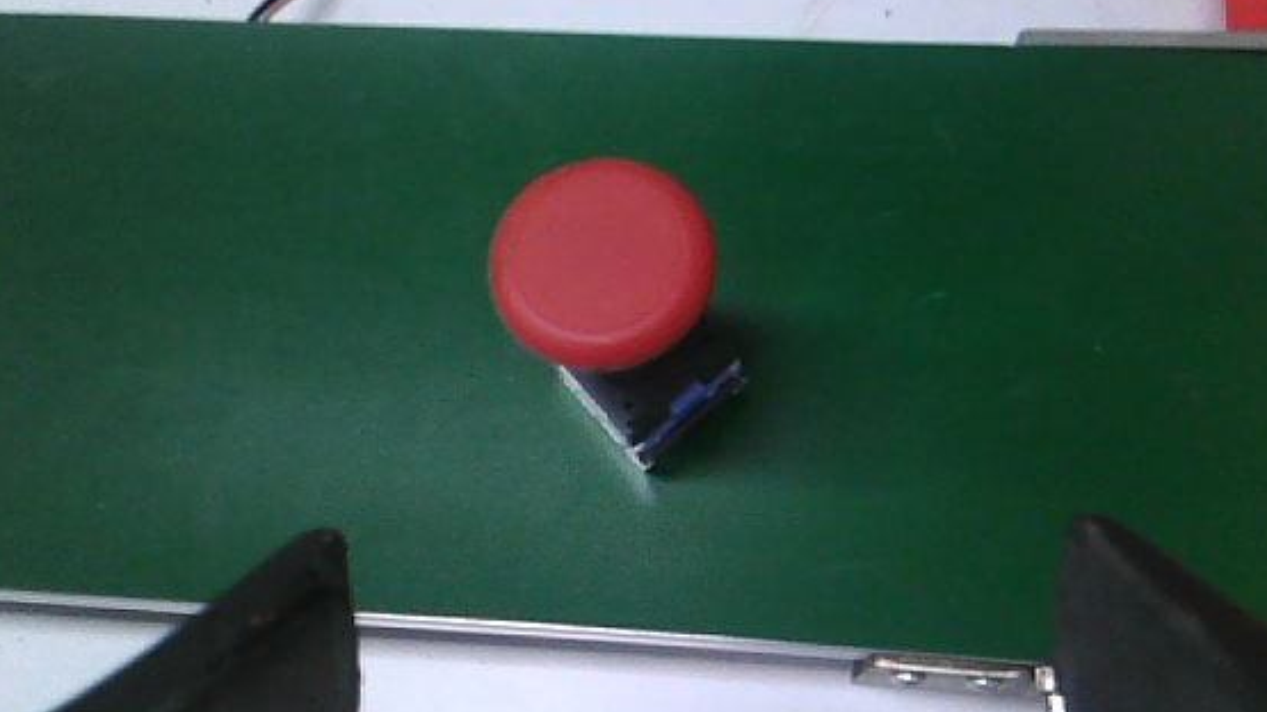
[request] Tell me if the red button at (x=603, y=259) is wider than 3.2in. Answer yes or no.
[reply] no
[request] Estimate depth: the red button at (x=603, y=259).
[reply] 7.8in
